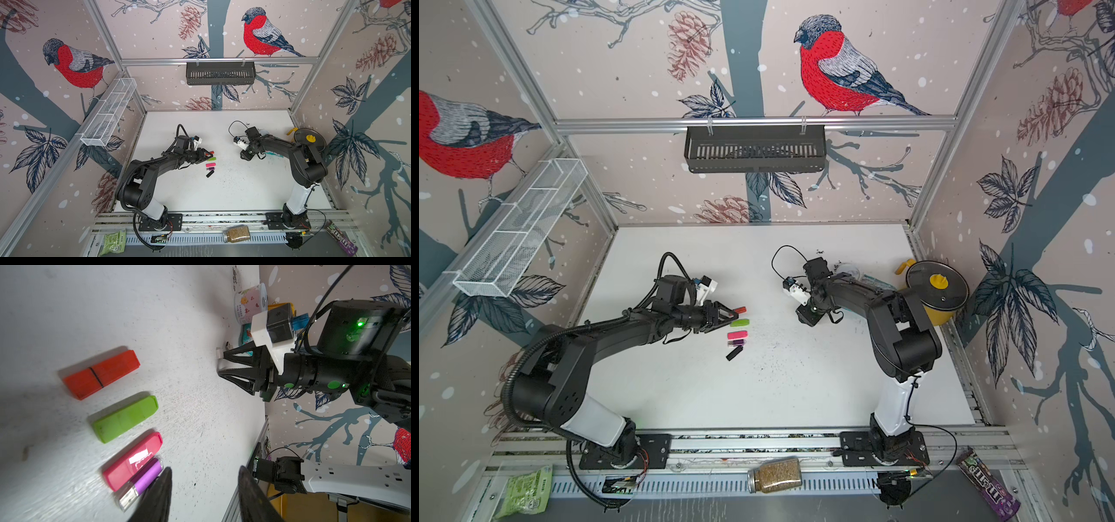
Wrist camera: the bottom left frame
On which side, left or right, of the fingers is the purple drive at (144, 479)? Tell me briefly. Pretty sure it's left.
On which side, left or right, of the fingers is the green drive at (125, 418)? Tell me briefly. Pretty sure it's left.
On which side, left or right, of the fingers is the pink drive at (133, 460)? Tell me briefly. Pretty sure it's left.
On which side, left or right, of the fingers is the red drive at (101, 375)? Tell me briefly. Pretty sure it's left.
